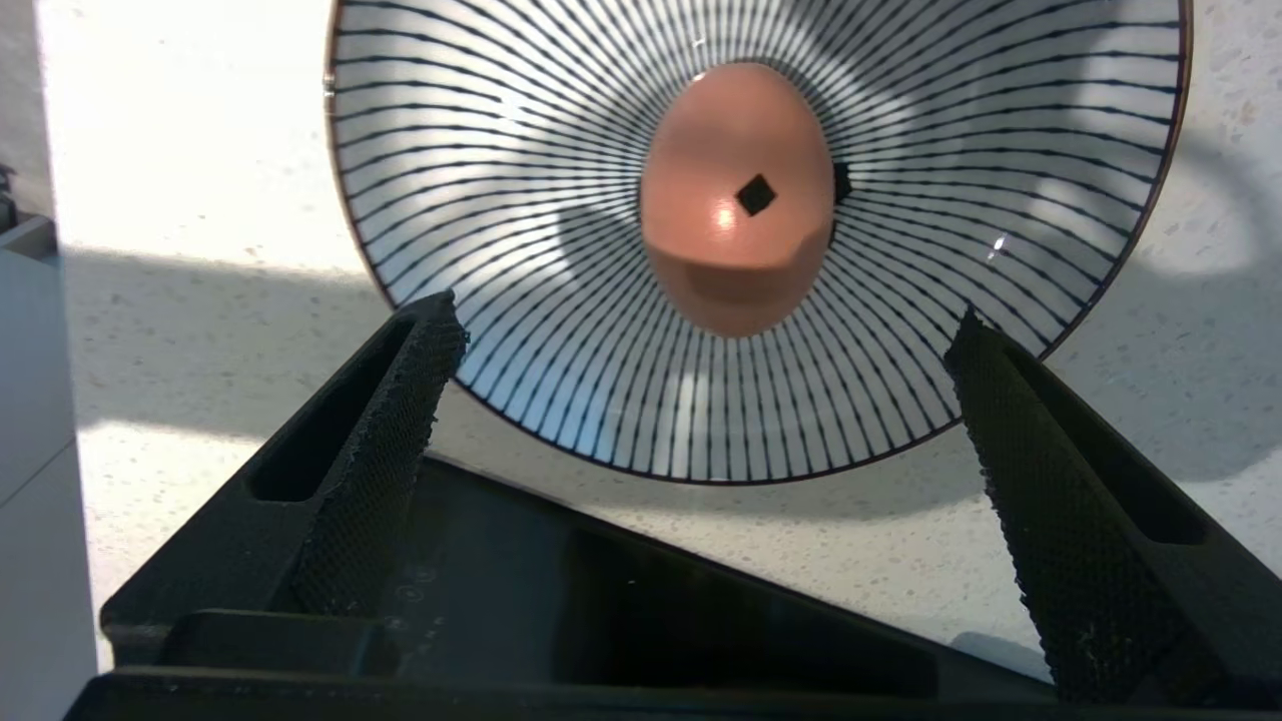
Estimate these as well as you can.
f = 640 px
### To bring the egg to the blue-striped bowl at (999, 103), should the robot move it toward the left or the right side of the image?
Right

### Is the egg less wide than 3in?
Yes

